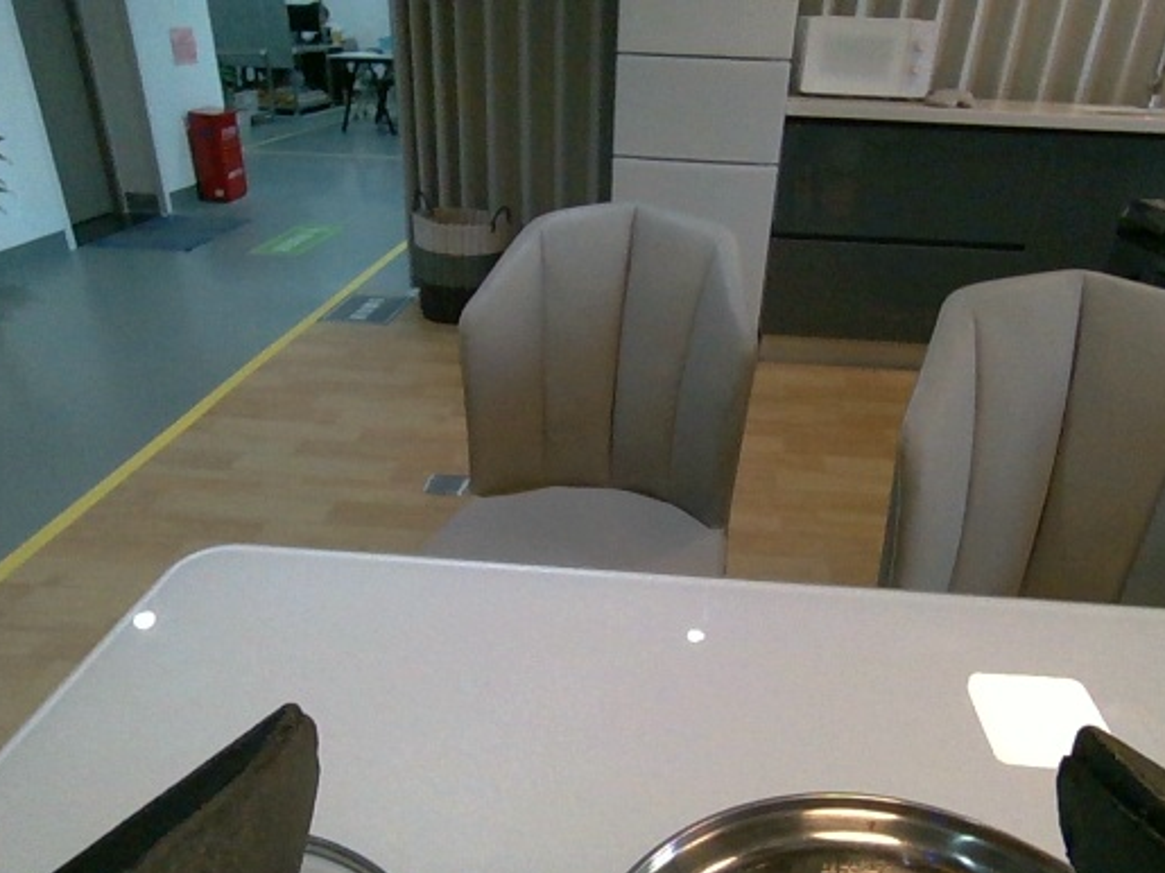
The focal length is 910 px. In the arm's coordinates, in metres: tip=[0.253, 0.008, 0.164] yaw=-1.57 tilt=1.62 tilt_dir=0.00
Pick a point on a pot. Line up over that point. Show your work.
Pot: at (856, 851)
Where the gripper would land: below the picture
Offset right in the picture ≈ 0.102 m
Offset up in the picture ≈ 0.192 m
Picture right, in the arm's axes = (cos(yaw), sin(yaw)) = (cos(-1.57), sin(-1.57)) = (0.001, -1.000)
Picture up, in the arm's axes = (-sin(yaw), cos(yaw)) = (1.000, 0.001)
Move = offset right · picture right + offset up · picture up = 0.102 · (0.001, -1.000) + 0.192 · (1.000, 0.001) = (0.192, -0.102) m
Goal = tip + move = (0.253, 0.008) + (0.192, -0.102) = (0.445, -0.094) m
Length of the move = √(0.192² + (-0.102)²) = 0.217 m
Lined up already (within 0.02 m)? 0.217 ≥ 0.02, so no
